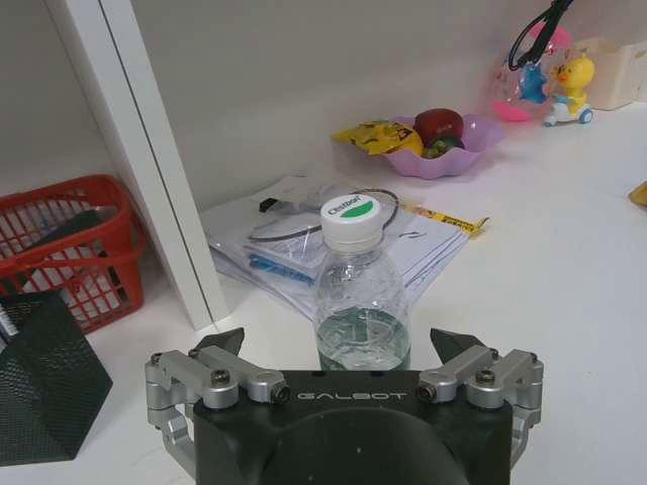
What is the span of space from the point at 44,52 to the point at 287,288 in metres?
0.357

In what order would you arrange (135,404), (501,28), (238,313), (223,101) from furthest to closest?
(501,28)
(223,101)
(238,313)
(135,404)

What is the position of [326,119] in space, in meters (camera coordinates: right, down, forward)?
(0.010, -0.206, 0.641)

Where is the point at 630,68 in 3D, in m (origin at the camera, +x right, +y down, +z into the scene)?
(0.604, -0.347, 0.763)

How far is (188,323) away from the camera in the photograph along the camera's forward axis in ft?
1.302

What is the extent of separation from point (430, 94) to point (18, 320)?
0.716 meters

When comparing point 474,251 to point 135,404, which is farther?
point 474,251

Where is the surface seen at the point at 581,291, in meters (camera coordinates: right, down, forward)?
(0.252, 0.044, 0.377)

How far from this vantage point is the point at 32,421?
26.1 cm

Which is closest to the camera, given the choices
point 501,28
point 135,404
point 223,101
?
point 135,404

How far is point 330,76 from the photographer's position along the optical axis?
2.012 ft

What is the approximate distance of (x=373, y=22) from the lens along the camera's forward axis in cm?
61.7

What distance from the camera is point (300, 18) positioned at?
0.550m

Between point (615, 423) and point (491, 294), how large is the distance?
14.3 centimetres

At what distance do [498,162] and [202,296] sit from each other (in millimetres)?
518

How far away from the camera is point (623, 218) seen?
0.471 meters

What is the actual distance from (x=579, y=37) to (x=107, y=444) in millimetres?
1092

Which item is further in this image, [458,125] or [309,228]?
[458,125]

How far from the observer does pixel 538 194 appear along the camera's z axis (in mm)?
540

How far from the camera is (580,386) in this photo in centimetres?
29.3

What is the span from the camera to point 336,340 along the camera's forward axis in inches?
8.41

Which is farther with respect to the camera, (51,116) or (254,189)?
(254,189)

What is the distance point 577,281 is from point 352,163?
407 millimetres
